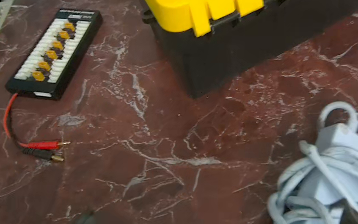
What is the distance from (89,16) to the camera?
0.43 meters

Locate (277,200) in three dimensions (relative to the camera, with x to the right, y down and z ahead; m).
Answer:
(0.085, 0.069, 0.249)

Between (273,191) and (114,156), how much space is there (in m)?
0.17

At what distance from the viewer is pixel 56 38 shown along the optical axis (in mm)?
420

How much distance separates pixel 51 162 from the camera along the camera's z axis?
0.35 metres

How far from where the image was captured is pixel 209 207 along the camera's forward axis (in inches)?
11.65

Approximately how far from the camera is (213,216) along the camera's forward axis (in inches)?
11.51

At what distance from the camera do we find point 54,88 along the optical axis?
37.4 centimetres

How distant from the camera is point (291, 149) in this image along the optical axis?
1.014ft

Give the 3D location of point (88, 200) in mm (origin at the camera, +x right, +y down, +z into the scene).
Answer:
(-87, 79, 320)

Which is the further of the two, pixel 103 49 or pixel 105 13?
pixel 105 13

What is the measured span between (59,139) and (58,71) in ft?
0.28

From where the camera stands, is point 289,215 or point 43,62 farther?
point 43,62

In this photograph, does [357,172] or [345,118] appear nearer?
[357,172]

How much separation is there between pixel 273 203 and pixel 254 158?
7.1 cm

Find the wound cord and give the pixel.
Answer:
(330, 183)

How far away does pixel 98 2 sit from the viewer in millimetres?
477
